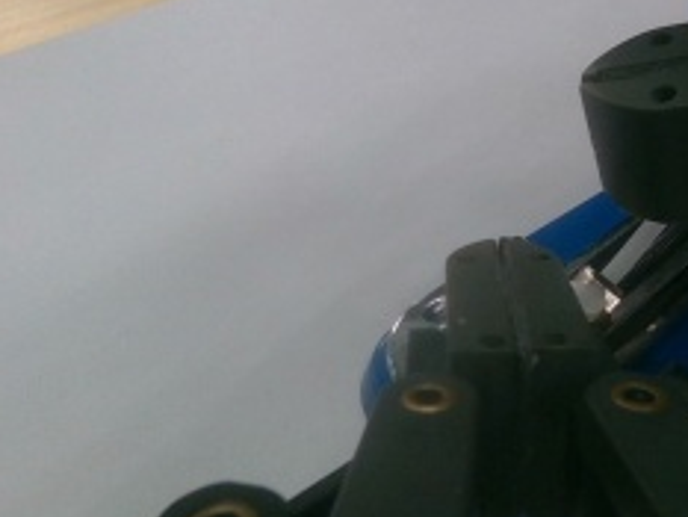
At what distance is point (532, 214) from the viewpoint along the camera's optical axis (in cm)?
17.0

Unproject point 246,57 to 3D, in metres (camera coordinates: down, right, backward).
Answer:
(-0.067, -0.032, -0.220)

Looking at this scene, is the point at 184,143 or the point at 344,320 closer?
the point at 344,320

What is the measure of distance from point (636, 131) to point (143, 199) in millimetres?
133

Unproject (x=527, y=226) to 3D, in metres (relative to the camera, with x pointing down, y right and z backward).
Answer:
(-0.009, 0.049, -0.167)

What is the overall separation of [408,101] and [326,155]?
36 mm

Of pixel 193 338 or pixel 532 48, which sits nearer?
pixel 193 338

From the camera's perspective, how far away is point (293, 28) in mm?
232

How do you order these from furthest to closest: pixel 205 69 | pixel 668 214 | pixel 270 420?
1. pixel 205 69
2. pixel 270 420
3. pixel 668 214

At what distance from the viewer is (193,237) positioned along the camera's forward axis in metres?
0.168

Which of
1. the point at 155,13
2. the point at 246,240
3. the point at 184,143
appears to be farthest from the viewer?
the point at 155,13

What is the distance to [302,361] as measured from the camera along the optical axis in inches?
5.62

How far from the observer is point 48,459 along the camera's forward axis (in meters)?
0.132

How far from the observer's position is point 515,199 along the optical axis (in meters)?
0.173

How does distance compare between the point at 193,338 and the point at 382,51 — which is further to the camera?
the point at 382,51

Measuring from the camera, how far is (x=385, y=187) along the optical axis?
0.178 m

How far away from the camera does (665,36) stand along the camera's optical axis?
0.083 m

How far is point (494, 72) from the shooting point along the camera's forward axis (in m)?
0.212

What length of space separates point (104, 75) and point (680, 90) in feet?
0.608

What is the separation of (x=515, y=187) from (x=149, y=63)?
0.413 feet

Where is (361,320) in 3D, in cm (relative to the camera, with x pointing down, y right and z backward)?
(1.4, 0.4, -14.9)

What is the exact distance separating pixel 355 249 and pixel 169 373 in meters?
0.052

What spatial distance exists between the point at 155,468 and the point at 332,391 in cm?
3.7
